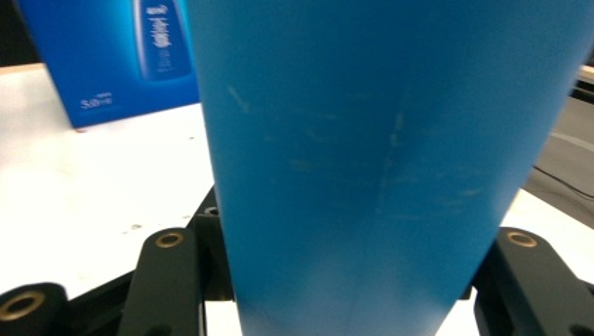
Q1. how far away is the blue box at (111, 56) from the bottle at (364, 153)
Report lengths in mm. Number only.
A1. 407

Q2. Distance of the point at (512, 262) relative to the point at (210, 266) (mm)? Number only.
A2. 71

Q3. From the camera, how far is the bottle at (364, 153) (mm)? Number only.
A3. 43

